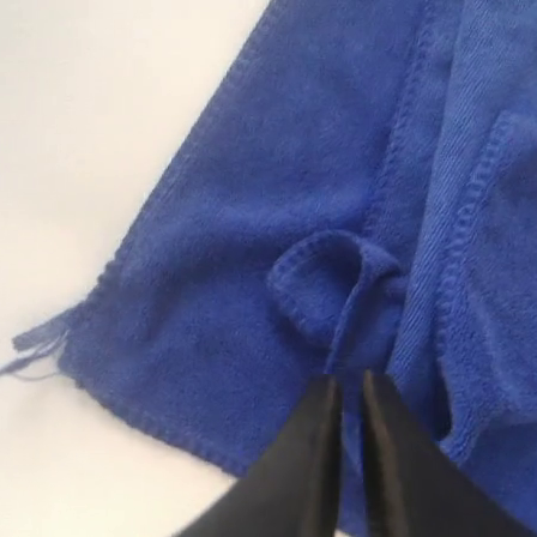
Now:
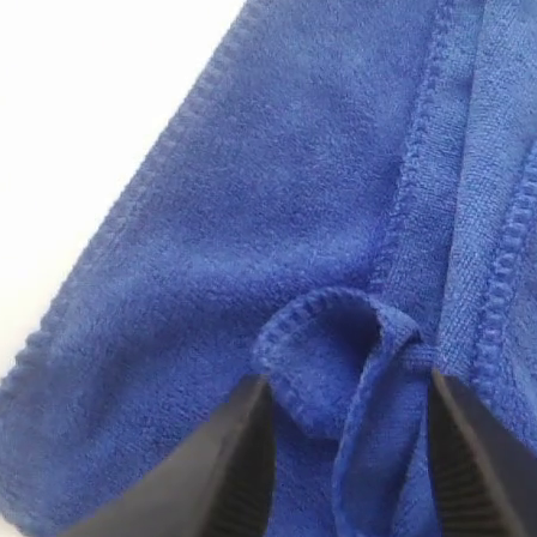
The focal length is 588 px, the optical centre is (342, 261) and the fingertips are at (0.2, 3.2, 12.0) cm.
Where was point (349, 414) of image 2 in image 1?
[338, 326]
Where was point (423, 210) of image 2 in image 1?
[407, 170]
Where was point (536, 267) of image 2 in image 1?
[494, 216]
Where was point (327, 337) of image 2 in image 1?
[325, 270]
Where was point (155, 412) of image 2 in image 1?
[196, 323]
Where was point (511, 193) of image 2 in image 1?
[476, 155]
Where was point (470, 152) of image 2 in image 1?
[445, 122]
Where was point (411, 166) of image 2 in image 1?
[399, 134]
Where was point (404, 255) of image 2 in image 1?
[390, 207]
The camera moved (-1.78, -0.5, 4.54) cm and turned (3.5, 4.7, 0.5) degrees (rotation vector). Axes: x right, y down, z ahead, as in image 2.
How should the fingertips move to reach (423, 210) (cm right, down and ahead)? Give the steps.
Match in image 1: (407, 170)
Lens distortion: small
With the camera's turn undone = (407, 170) rotated by (-3.5, -4.7, -0.5) degrees = (358, 207)
Shift in x = 358 - 423 = -65 px
Pixels from centre = 358 - 342 = 16 px
Depth = (focal length * move right - pixels from centre * move ahead) / shift = (588 * (-1.78) - 16 * 4.54) / (-65) = (-1046.64 - 72.64) / (-65) = -1119.28 / (-65) = 17.2 cm
Right of the camera = (x - centre x) * depth / focal length = (423 - 342) * 17.2 / 588 = 2.4 cm
Down from the camera = (y - centre y) * depth / focal length = (210 - 261) * 17.2 / 588 = -1.5 cm
From the fingertips = (right, down, depth) - fingertips = (2.4, -1.5, 17.2) - (0.2, 3.2, 12.0) = (2.2, -4.7, 5.2) cm
Between the fingers? no
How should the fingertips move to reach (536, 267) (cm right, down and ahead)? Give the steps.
Match in image 1: (494, 216)
Lens distortion: small
With the camera's turn undone = (494, 216) rotated by (-3.5, -4.7, -0.5) degrees = (443, 251)
Shift in x = 443 - 536 = -93 px
Pixels from centre = 443 - 342 = 101 px
Depth = (focal length * move right - pixels from centre * move ahead) / shift = (588 * (-1.78) - 101 * 4.54) / (-93) = (-1046.64 - 458.54) / (-93) = -1505.18 / (-93) = 16.2 cm
Right of the camera = (x - centre x) * depth / focal length = (536 - 342) * 16.2 / 588 = 5.3 cm
Down from the camera = (y - centre y) * depth / focal length = (267 - 261) * 16.2 / 588 = 0.2 cm
From the fingertips = (right, down, depth) - fingertips = (5.3, 0.2, 16.2) - (0.2, 3.2, 12.0) = (5.1, -3.0, 4.2) cm
Between the fingers? no
